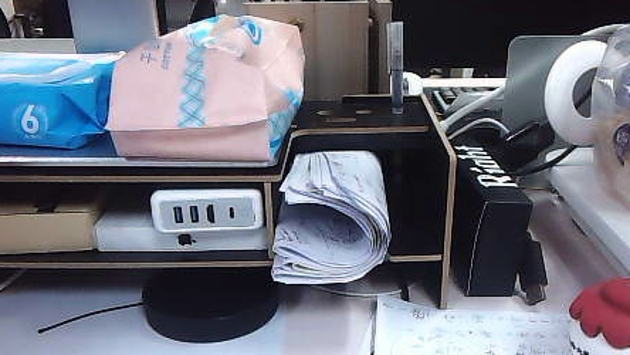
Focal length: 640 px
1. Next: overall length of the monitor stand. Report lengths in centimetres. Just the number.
9.4
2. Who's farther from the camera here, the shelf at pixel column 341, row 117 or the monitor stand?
shelf
